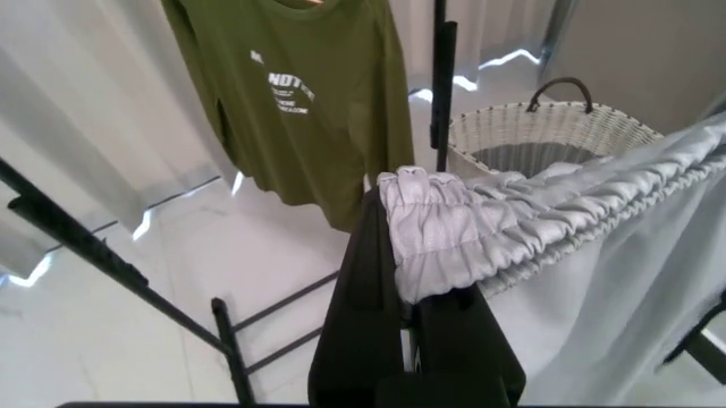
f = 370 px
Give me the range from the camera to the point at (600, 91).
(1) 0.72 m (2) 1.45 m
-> 2
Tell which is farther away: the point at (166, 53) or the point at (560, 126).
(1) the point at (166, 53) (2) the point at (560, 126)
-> 1
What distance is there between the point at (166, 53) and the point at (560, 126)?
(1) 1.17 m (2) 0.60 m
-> 1
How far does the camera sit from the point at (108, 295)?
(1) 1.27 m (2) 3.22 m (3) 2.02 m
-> 1
